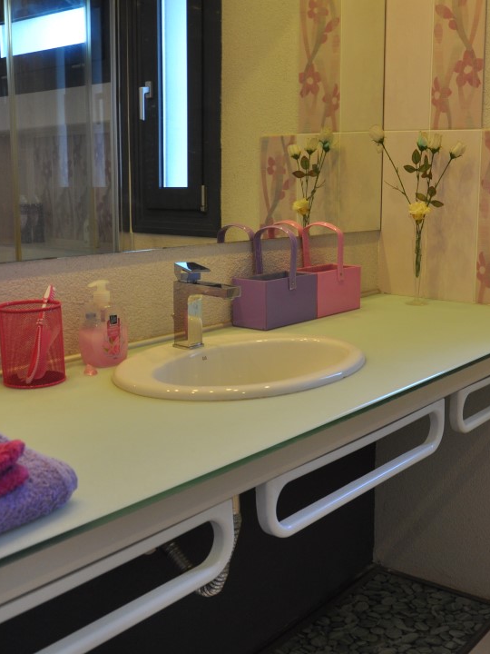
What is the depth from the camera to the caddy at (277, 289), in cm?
188.2
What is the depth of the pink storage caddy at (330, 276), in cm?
204.0
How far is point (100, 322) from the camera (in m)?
1.42
